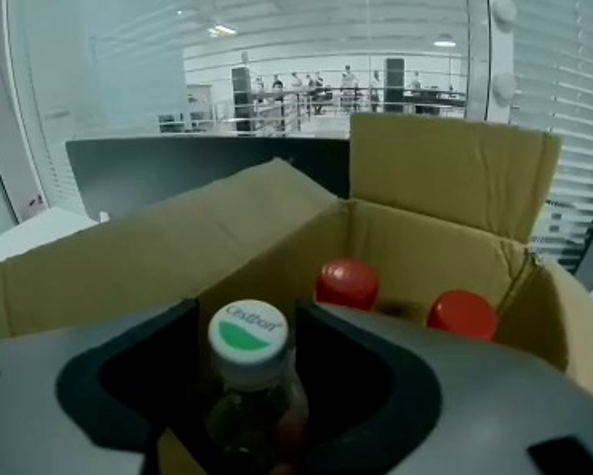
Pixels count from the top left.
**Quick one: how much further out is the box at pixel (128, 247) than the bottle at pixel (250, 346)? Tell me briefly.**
51 mm, approximately.

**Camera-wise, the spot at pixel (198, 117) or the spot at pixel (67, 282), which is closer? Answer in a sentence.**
The spot at pixel (67, 282) sits closer.

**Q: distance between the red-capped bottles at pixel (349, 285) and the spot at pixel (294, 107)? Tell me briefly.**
Approximately 312 mm.

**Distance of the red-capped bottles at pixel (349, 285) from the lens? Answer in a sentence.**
It's about 127 mm away.

